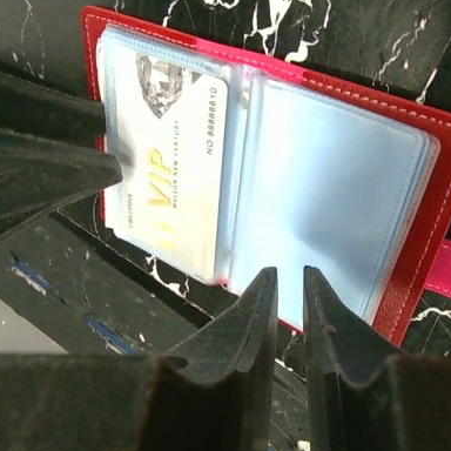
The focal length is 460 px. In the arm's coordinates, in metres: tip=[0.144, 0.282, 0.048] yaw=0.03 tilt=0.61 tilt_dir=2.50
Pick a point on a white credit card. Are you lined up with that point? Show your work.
White credit card: pixel (169, 106)
Spot straight below the gripper: (318, 246)
Gap right in the picture ~ -0.063 m
Gap up in the picture ~ 0.043 m
Picture right, in the arm's axes = (cos(yaw), sin(yaw)) = (cos(0.03), sin(0.03)) = (1.000, 0.030)
Picture up, in the arm's axes = (-sin(yaw), cos(yaw)) = (-0.030, 1.000)
Move = gap right * picture right + gap up * picture up = -0.063 * (1.000, 0.030) + 0.043 * (-0.030, 1.000) = (-0.064, 0.041) m
Goal = tip + move = (0.144, 0.282) + (-0.064, 0.041) = (0.080, 0.323) m
Distance to move = sqrt((-0.064)**2 + 0.041**2) = 0.076 m
Lined up (within 0.02 m)? 0.076 >= 0.02, so no
